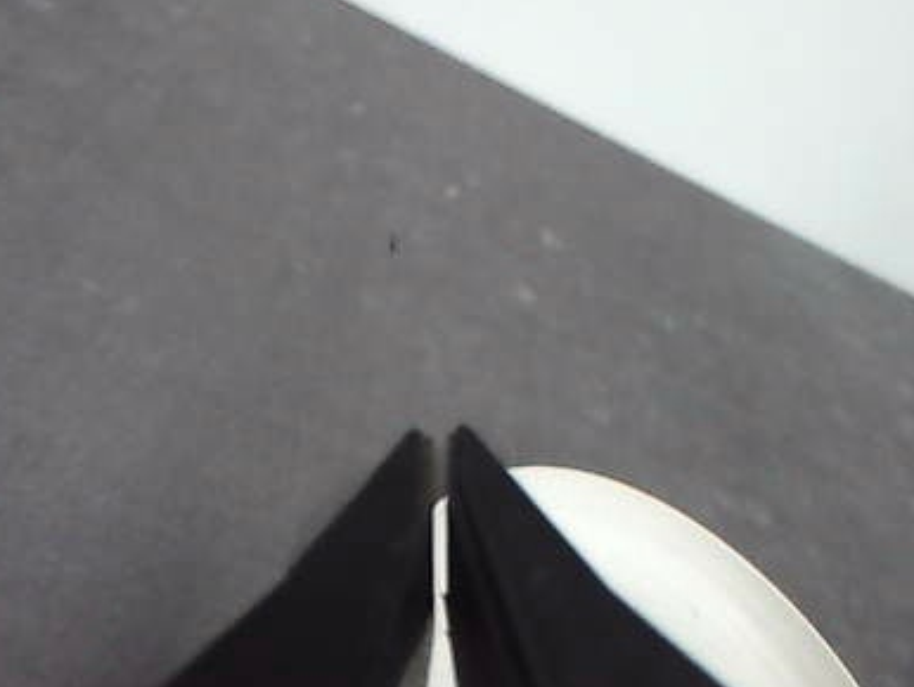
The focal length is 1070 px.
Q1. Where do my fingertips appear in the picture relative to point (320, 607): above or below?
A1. above

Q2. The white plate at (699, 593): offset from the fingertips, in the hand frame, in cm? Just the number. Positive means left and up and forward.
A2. [-9.8, -21.3, +22.9]

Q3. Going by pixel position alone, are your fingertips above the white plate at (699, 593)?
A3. yes

